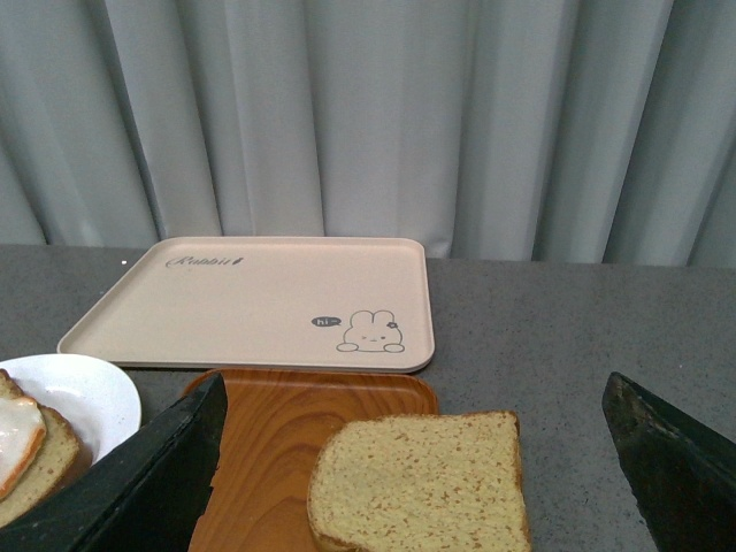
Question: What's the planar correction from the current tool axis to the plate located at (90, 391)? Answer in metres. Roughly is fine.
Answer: Move the gripper 0.25 m left and 0.20 m down.

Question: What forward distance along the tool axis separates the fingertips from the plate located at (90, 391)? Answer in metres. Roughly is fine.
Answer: Roughly 0.21 m.

